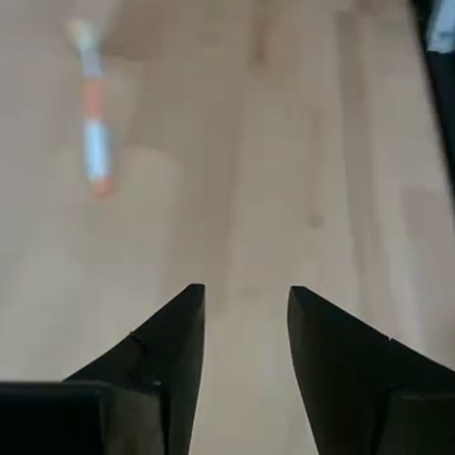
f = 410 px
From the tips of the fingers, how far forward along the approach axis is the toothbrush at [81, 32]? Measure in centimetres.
Roughly 34 cm.
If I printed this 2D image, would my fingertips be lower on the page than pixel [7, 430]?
No.
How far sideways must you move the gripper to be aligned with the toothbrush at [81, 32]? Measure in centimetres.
It comes to 13 cm to the left.
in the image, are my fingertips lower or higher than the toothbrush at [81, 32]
In the image, the fingertips appear lower than the toothbrush at [81, 32].
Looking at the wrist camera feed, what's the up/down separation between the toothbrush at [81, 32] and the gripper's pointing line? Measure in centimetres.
Around 10 cm up, I think.
